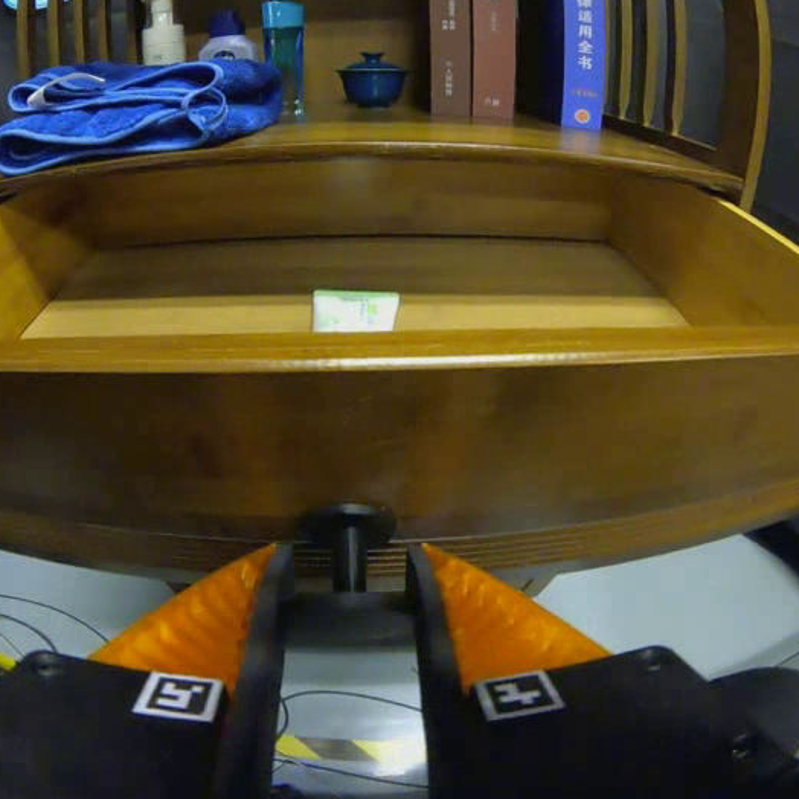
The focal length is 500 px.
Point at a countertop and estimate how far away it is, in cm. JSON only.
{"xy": [436, 141], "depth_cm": 26.7}
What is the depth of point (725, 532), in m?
0.154
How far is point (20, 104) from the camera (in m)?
0.250
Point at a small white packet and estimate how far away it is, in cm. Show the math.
Location: (354, 310)
Edge pixels: (311, 310), (397, 314)
Apparent size = sqrt((397 - 311)^2 + (314 - 310)^2) = 86 px
True size: about 5.4 cm
Distance = focal length * true size / apparent size = 500 * 5.4 / 86 = 31.4 cm
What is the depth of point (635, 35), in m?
0.332
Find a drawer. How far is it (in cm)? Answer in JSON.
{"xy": [343, 429], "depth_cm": 12.1}
